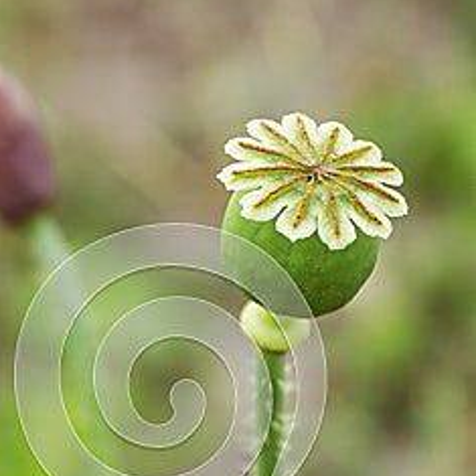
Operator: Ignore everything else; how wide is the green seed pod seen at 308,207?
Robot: 1.9 centimetres
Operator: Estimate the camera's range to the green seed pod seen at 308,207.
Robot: 25.5 centimetres
